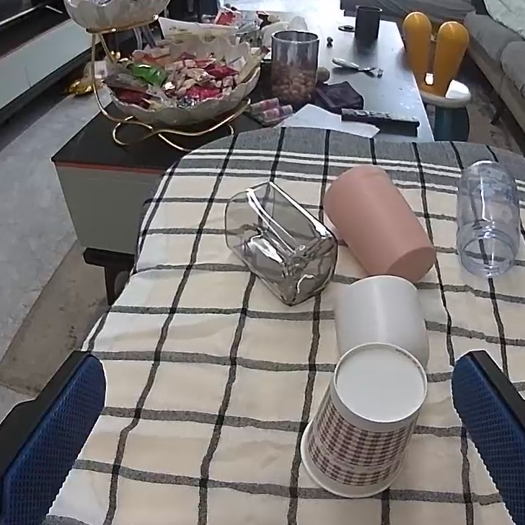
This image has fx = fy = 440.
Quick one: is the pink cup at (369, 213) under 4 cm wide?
No
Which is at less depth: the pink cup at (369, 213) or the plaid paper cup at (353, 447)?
The plaid paper cup
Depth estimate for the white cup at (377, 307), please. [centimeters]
Approx. 30.5 cm
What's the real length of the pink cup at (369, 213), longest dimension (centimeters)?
Approx. 12.0 cm
